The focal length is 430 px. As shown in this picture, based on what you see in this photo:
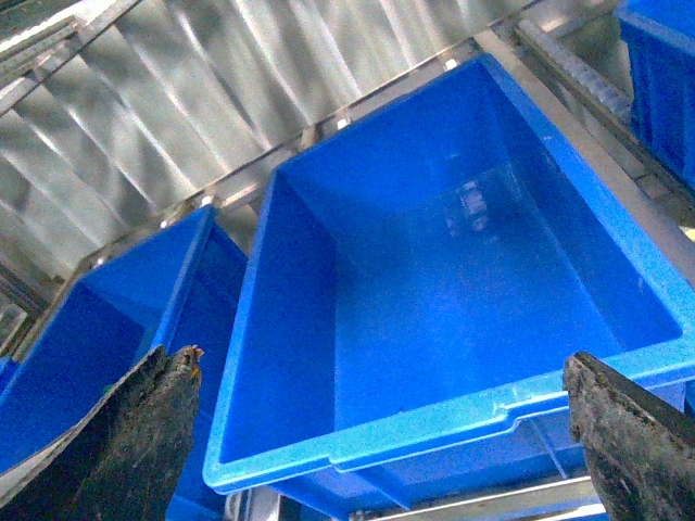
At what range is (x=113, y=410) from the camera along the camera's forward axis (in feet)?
0.242

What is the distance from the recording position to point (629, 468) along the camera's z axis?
0.079 meters

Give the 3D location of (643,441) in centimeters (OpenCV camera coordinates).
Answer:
(5.2, 3.1, 7.5)

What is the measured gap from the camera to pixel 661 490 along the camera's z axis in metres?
0.072

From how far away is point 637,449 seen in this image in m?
0.077

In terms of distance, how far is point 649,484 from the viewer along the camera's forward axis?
0.244 ft

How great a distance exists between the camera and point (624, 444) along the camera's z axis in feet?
0.261

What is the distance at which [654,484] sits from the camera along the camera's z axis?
74 millimetres

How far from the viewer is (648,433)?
7.4cm

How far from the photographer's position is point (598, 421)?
0.086m
